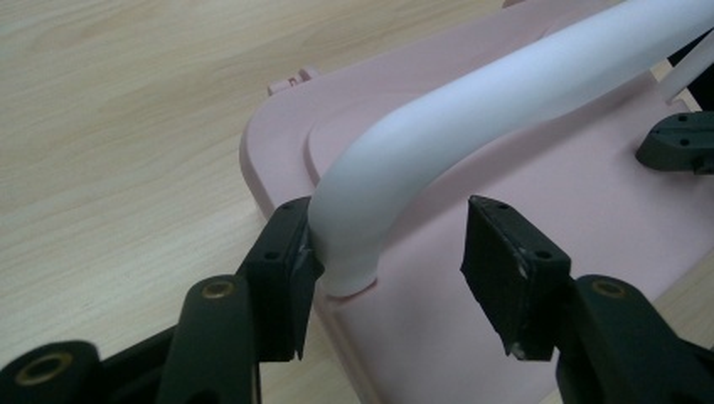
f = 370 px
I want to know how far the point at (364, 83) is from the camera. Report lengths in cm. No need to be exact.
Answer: The depth is 14 cm.
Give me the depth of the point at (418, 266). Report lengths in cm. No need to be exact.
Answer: 12 cm or so.
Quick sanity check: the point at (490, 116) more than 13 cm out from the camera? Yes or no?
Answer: no
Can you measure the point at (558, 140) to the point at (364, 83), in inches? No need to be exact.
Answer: Just about 4 in.
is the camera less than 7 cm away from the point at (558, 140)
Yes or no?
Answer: no
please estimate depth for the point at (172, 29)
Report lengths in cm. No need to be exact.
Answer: Its depth is about 29 cm.
